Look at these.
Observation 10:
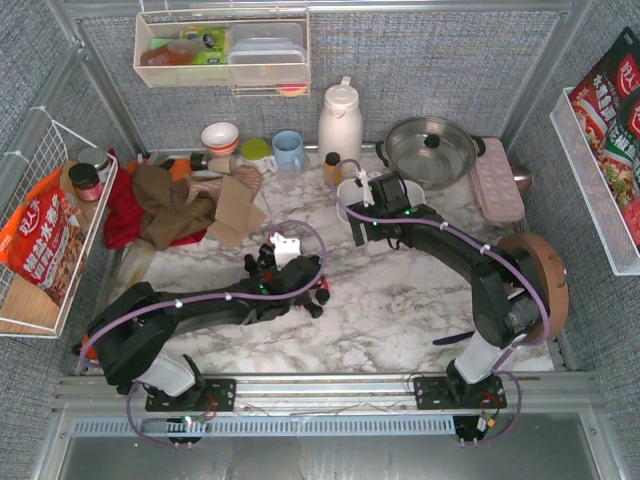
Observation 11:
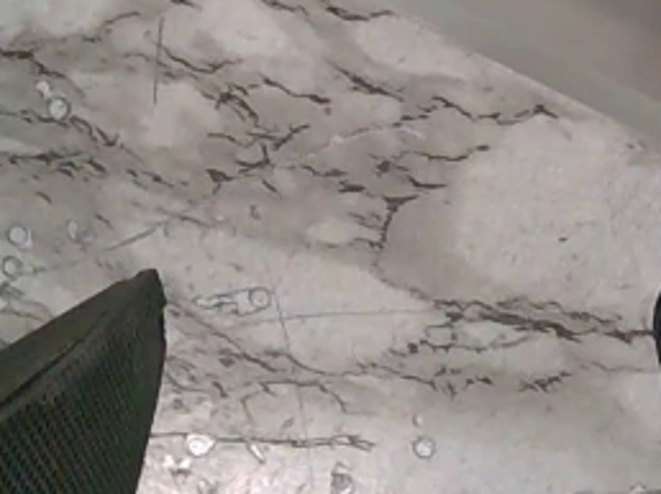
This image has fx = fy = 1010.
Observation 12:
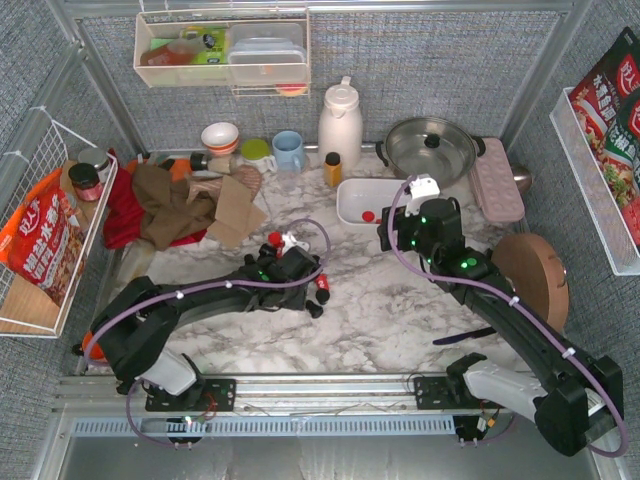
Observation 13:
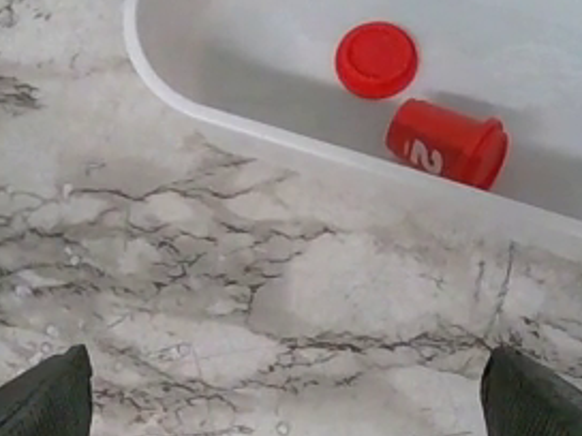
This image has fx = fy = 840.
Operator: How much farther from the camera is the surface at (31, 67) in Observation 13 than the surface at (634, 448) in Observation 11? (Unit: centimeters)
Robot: 16.3 cm
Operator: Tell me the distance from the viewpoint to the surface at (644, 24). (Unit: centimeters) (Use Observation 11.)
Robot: 21.6 cm
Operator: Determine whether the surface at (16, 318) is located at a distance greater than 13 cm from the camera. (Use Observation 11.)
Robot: yes
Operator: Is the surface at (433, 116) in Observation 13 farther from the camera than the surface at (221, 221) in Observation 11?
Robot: yes
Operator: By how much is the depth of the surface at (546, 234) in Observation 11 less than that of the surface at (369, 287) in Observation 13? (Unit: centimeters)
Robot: 12.3 cm
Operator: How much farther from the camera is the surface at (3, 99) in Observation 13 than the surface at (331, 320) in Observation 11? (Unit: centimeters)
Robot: 15.7 cm
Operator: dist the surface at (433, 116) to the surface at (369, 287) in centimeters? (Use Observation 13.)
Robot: 7.5 cm
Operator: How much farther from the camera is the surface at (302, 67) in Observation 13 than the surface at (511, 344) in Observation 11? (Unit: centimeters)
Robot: 14.9 cm
